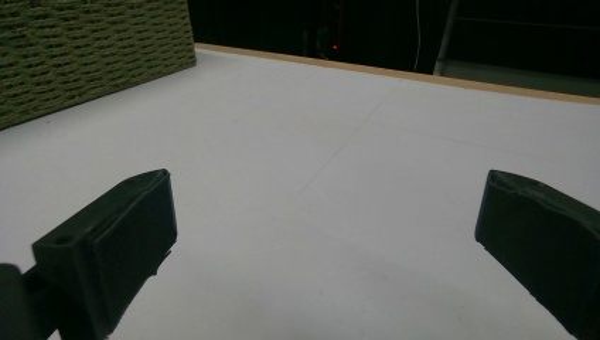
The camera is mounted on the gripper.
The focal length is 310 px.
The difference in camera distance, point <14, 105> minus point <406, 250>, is 134 mm.
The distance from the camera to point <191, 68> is 478 mm.
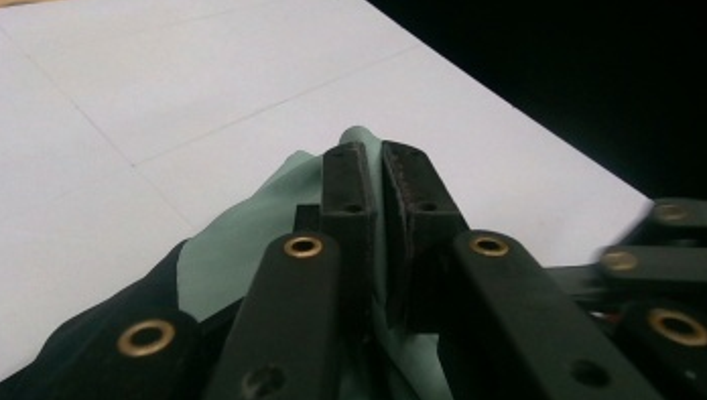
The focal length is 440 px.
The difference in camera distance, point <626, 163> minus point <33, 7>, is 112 mm.
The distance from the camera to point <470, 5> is 430 mm.
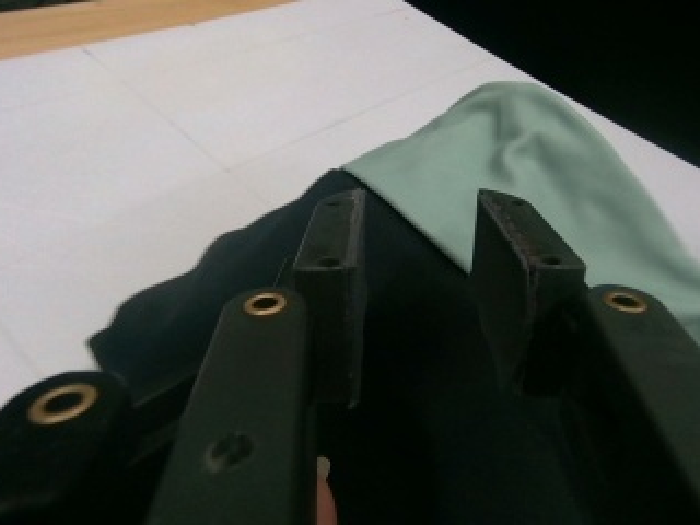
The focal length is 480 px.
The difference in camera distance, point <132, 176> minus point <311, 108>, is -66 mm.
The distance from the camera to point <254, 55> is 350 mm.
